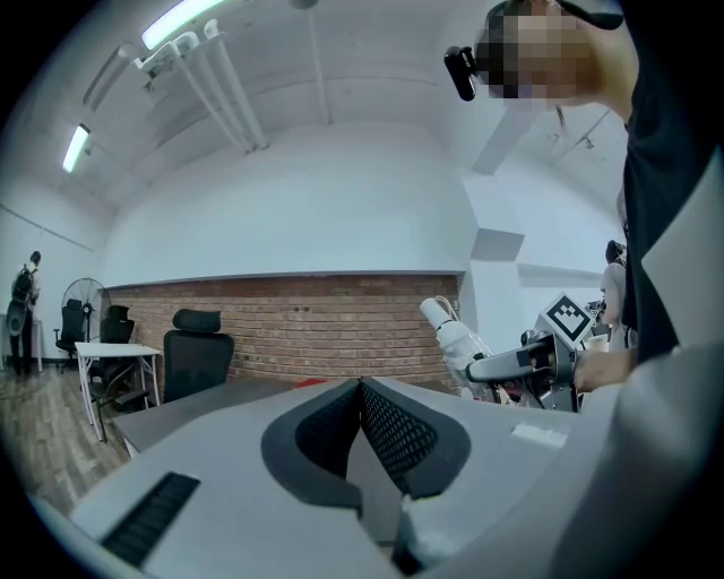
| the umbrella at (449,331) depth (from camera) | 9.5 in |
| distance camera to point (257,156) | 52.4 in |
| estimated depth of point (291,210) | 45.8 in |
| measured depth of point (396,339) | 43.8 in |
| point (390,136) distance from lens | 52.4 in |
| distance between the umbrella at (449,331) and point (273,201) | 58.1 in |
